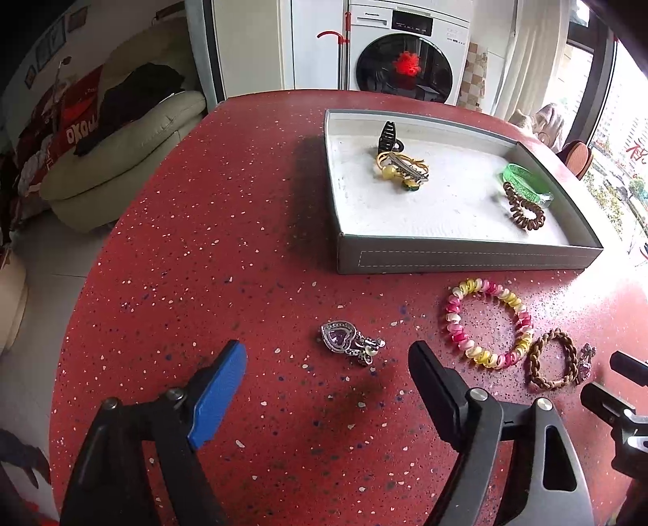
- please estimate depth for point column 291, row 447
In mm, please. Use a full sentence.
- Point column 291, row 447 has a depth from the camera of 98 mm.
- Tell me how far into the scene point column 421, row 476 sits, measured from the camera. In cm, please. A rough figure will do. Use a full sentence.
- Point column 421, row 476 appears at a camera distance of 8 cm.
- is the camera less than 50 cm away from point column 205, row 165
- yes
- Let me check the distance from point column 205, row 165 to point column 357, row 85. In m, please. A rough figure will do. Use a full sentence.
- The distance from point column 205, row 165 to point column 357, row 85 is 1.13 m.
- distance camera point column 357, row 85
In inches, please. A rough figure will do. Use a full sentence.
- From where the picture was taken, point column 357, row 85 is about 40 in away.
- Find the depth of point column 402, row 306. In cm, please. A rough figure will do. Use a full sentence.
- Point column 402, row 306 is at a depth of 15 cm.
